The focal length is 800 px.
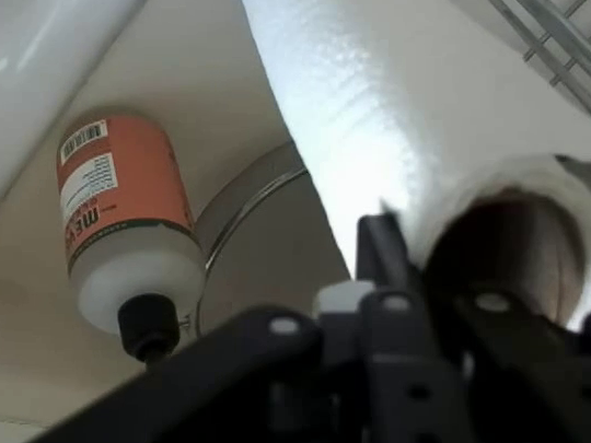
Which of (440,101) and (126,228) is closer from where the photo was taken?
(440,101)

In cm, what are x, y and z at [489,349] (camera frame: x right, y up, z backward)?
(2.8, -1.8, -11.8)

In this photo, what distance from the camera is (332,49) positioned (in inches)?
7.47

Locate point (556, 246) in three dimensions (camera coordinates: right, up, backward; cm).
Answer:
(5.3, -0.5, -16.8)

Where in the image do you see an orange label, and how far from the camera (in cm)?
(127,214), 37.5 cm

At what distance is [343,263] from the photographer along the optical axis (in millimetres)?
583

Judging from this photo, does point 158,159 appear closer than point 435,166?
No

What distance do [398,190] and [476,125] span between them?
0.021 meters

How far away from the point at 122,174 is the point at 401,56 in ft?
0.794

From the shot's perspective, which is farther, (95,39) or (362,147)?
(95,39)

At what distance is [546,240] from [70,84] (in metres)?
0.310

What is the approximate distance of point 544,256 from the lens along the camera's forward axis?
0.170m

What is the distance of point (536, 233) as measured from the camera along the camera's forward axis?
0.170 metres

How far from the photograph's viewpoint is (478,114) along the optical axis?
0.162 m

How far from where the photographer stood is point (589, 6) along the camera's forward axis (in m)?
0.498

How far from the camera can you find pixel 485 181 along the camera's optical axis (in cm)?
14.9

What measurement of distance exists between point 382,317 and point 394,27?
9.0cm

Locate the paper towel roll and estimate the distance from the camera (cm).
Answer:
(366,39), 18.7 cm

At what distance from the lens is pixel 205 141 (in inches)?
18.80
